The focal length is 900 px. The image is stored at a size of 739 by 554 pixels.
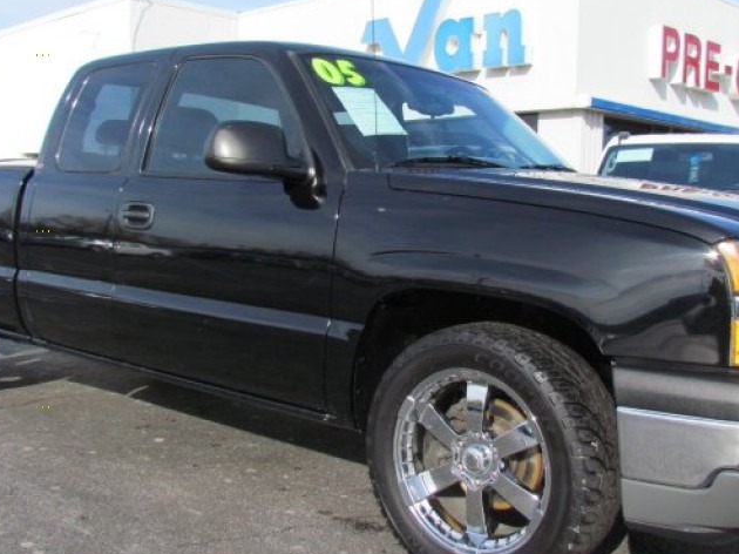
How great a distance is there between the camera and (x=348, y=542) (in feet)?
10.7

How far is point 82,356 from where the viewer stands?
172 inches

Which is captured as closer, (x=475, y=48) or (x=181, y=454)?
(x=181, y=454)

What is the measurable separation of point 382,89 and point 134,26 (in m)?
19.6

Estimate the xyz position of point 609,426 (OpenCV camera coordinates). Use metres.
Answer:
(0.71, 0.44, 2.64)

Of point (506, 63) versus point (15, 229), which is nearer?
point (15, 229)

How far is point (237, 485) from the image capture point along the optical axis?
386 cm

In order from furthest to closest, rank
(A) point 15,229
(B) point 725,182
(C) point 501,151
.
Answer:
(B) point 725,182, (A) point 15,229, (C) point 501,151

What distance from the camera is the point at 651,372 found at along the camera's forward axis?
249 cm

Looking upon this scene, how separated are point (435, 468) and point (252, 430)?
190cm

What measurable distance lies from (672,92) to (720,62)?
92.5 inches

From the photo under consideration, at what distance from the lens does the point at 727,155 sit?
800 centimetres

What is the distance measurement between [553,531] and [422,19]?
57.2 ft

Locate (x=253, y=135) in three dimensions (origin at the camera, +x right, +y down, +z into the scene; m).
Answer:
(-0.41, -0.50, 3.20)

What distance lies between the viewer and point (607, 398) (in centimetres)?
269

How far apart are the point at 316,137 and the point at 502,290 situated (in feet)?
3.43

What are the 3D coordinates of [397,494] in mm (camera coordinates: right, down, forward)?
(92, 723, 2991)

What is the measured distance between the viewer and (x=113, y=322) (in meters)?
4.01

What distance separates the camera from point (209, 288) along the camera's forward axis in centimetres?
357

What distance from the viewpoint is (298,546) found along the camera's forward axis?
322 centimetres

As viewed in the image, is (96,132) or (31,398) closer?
(96,132)

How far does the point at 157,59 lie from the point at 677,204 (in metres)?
2.56

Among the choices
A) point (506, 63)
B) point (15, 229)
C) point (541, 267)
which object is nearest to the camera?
point (541, 267)
